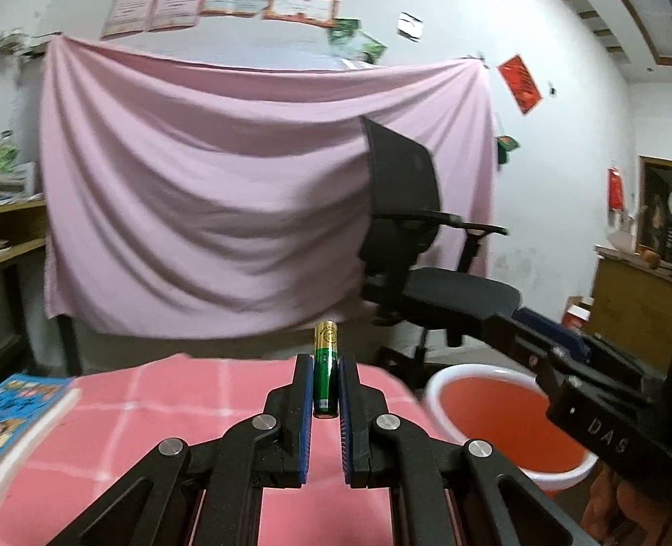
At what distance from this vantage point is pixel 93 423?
0.626 ft

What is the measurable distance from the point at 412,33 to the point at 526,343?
57.32 inches

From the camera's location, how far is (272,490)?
17.9 centimetres

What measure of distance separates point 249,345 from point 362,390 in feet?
3.571

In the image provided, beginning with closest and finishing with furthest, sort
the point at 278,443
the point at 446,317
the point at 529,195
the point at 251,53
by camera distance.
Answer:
the point at 278,443
the point at 446,317
the point at 251,53
the point at 529,195

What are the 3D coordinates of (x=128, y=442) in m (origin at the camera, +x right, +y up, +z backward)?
(-0.178, -0.145, -0.184)

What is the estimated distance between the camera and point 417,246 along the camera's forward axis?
681 millimetres

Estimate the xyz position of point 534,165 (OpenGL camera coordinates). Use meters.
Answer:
(1.168, 0.639, -1.419)

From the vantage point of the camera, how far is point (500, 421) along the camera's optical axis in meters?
0.418

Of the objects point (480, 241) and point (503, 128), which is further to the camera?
point (503, 128)

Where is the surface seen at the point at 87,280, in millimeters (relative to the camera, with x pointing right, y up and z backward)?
(-802, -13, -737)

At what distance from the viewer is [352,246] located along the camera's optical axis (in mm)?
1100

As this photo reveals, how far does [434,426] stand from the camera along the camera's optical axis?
0.288 m

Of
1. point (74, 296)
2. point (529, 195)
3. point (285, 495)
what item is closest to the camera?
point (285, 495)

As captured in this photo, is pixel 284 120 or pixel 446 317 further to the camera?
pixel 284 120

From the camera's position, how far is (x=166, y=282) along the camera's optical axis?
88.5cm

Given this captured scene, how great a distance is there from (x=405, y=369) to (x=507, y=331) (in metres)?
0.969

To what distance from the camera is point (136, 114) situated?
0.736m

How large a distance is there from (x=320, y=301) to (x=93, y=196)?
89.6 cm

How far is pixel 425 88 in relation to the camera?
1072 mm

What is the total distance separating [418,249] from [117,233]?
90.3 centimetres

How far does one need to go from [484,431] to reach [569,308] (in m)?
2.239
